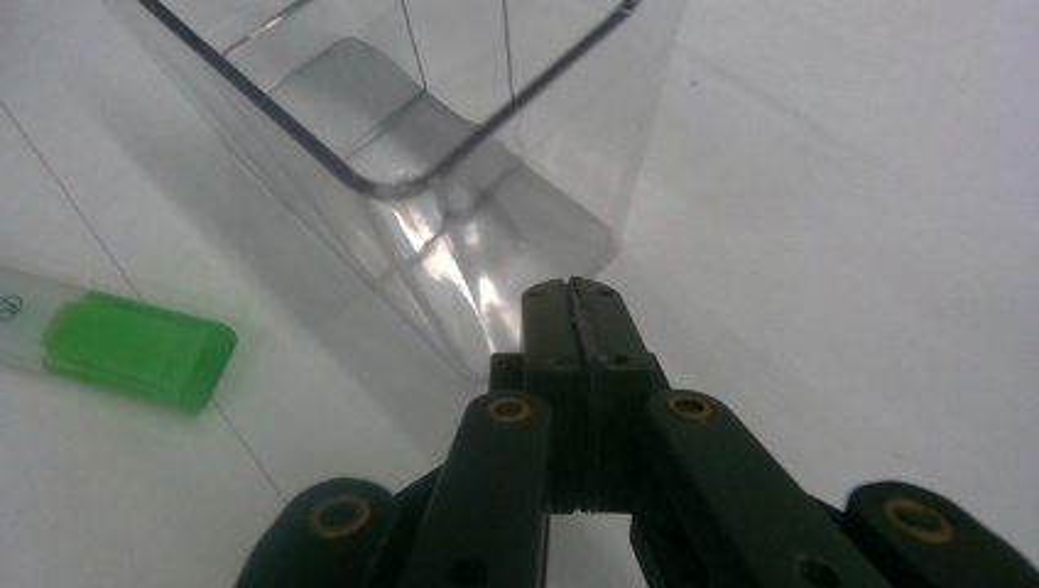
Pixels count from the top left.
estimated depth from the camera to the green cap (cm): 13
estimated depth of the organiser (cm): 17
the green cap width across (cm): 2
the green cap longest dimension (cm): 4
